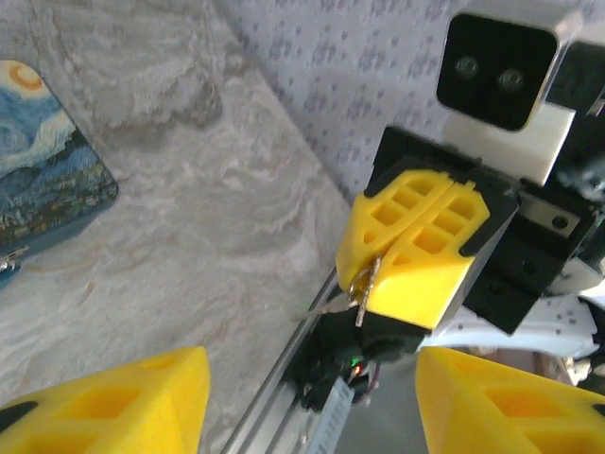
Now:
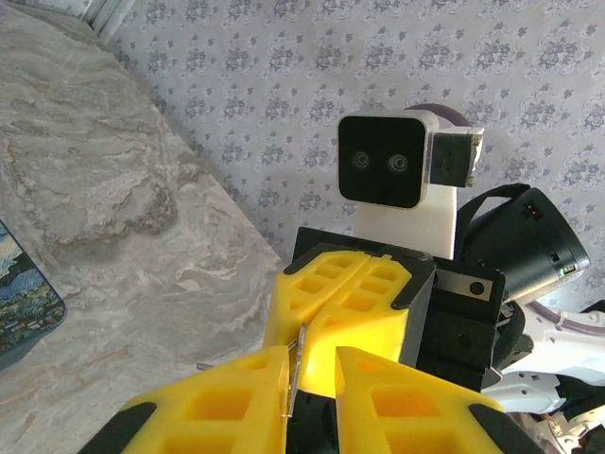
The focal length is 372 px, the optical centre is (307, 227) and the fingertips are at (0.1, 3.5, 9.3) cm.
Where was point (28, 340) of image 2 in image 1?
[86, 215]
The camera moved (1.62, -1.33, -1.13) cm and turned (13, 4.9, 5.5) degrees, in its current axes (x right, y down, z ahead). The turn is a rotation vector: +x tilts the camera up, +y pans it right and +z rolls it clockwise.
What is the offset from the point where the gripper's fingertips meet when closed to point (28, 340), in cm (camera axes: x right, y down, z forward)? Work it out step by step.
Same point in image 1: (86, 215)
Lens distortion: small, but the parallax is too slight for a reliable depth
Depth by eye ≈ 26.2 cm
Right of the camera ≈ -19.9 cm
Down from the camera ≈ 8.0 cm
Offset = (right, down, depth) - fingertips = (-19.9, 8.0, 26.2) - (0.1, 3.5, 9.3) = (-20.0, 4.5, 16.9) cm
If I closed now, would that point be between the fingertips? no
